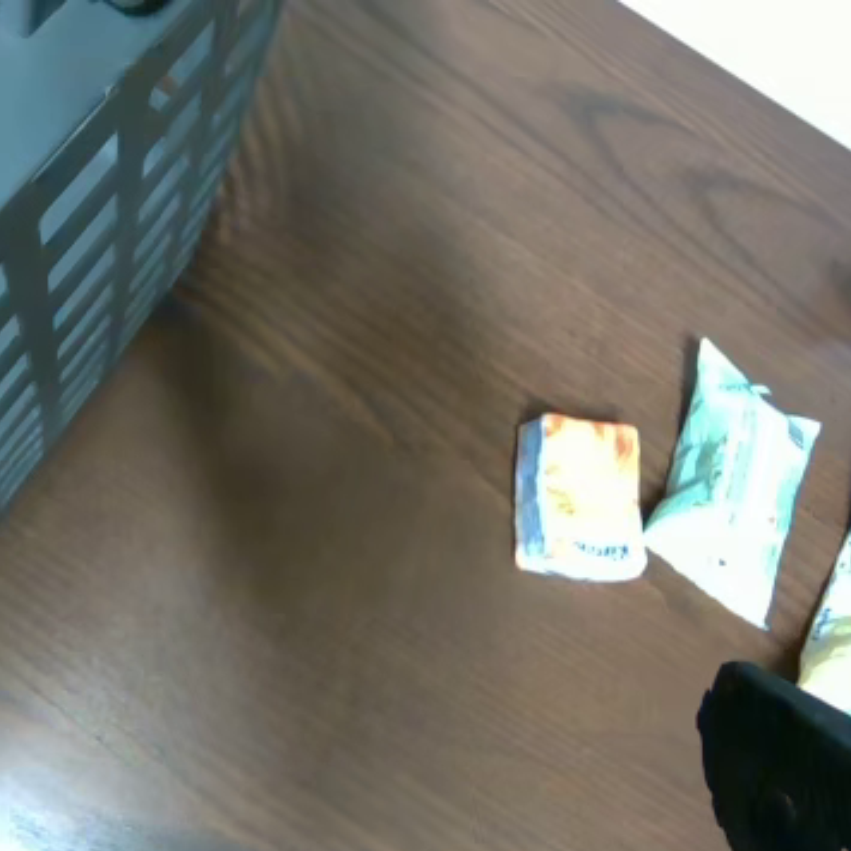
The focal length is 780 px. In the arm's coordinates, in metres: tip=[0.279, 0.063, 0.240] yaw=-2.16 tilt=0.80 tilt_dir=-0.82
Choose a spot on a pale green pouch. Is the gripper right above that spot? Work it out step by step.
Pale green pouch: at (717, 526)
Spot straight below the gripper: (176, 694)
Gap right in the picture ≈ 0.242 m
Gap up in the picture ≈ 0.077 m
Picture right, in the arm's axes = (cos(yaw), sin(yaw)) = (cos(-2.16), sin(-2.16)) = (-0.556, -0.831)
Picture up, in the arm's axes = (-sin(yaw), cos(yaw)) = (0.831, -0.556)
Move = gap right × picture right + gap up × picture up = 0.242 × (-0.556, -0.831) + 0.077 × (0.831, -0.556) = (-0.071, -0.244) m
New position = tip + move = (0.279, 0.063) + (-0.071, -0.244) = (0.208, -0.181) m
Distance to move = √((-0.071)² + (-0.244)²) = 0.254 m
Lined up (within 0.02 m)? 0.254 ≥ 0.02, so no
